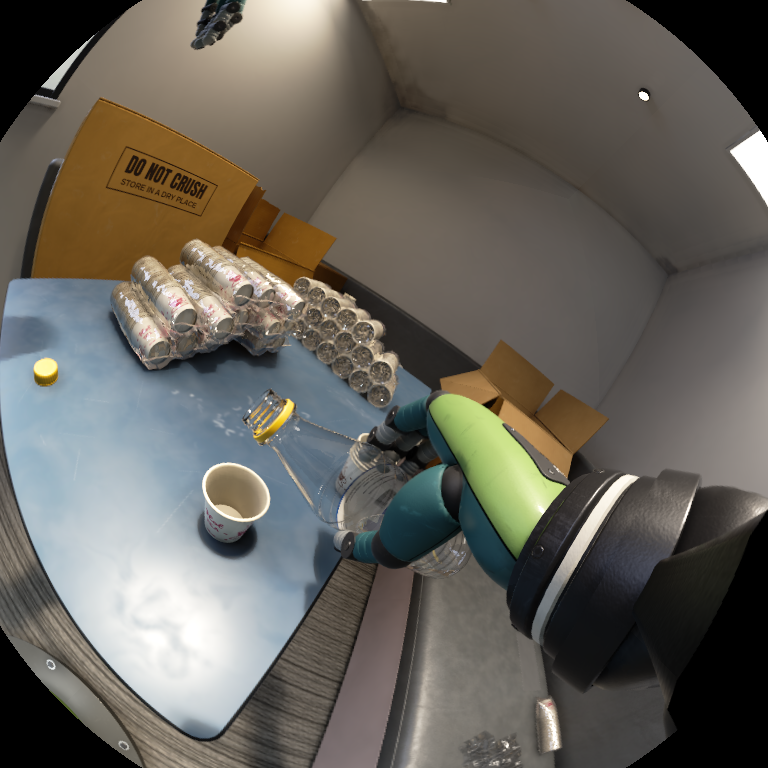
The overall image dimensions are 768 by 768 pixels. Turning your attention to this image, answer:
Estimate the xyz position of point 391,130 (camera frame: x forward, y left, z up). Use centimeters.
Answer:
(164.7, -6.5, 219.2)

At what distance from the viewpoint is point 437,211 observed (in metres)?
1.712

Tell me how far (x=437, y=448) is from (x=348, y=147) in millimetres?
2482

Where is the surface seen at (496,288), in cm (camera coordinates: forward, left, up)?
(170.9, -78.0, 66.2)

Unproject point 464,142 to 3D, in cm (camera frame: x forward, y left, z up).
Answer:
(152.9, -64.9, 194.6)

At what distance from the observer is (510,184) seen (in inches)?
59.86

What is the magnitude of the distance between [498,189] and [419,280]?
97.7cm

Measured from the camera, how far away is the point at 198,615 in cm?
10.1

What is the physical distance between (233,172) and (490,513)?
0.849 metres

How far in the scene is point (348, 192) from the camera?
6.065ft

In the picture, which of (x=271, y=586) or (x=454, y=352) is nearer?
(x=271, y=586)

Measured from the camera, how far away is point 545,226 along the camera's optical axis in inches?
59.80

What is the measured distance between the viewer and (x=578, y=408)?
1038 mm

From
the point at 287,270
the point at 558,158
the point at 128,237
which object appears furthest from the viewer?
the point at 558,158

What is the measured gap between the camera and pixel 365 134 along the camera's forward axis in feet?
5.317

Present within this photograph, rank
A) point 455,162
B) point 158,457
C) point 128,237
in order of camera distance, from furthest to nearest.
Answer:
1. point 455,162
2. point 128,237
3. point 158,457

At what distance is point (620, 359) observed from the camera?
1.515 metres

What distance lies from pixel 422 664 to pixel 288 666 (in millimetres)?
463

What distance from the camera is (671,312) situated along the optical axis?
43.90 inches

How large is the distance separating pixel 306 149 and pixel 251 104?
0.609m

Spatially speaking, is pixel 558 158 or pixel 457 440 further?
pixel 558 158

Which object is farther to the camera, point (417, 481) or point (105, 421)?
point (105, 421)

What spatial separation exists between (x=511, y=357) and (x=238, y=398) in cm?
132.4
